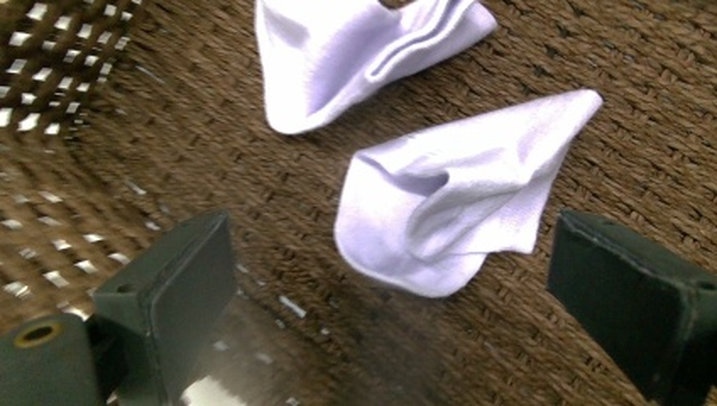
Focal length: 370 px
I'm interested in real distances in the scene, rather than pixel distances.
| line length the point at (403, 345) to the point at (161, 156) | 158mm |
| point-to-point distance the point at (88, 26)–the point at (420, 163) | 167mm |
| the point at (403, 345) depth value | 179mm |
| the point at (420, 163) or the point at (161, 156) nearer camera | The point at (420, 163) |
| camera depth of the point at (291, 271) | 186mm |
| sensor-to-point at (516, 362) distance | 174mm |
